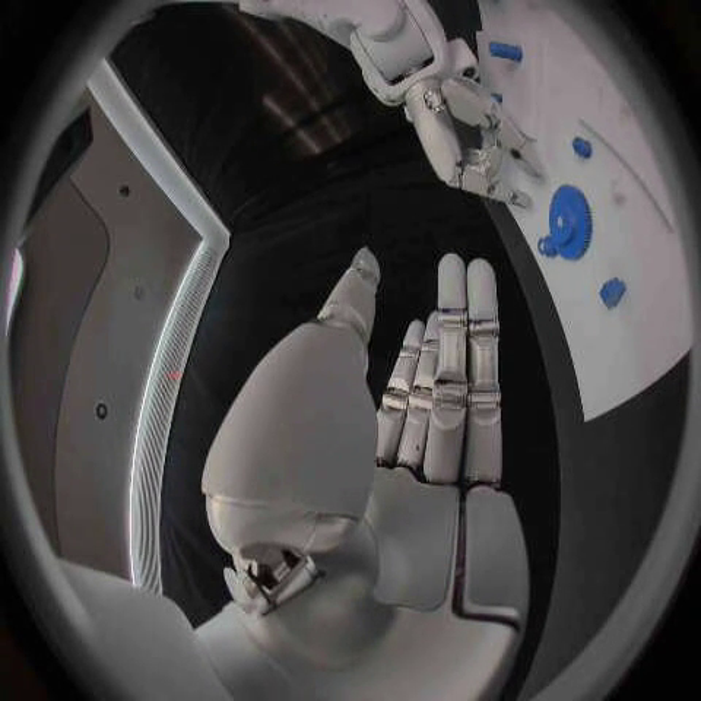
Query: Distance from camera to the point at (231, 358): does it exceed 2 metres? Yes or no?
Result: no
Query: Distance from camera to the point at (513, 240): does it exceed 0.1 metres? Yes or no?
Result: yes
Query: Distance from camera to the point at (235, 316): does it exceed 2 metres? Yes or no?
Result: no
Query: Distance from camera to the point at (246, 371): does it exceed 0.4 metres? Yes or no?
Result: yes
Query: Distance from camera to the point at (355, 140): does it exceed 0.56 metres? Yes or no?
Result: yes
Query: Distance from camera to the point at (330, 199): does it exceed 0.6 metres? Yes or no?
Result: yes
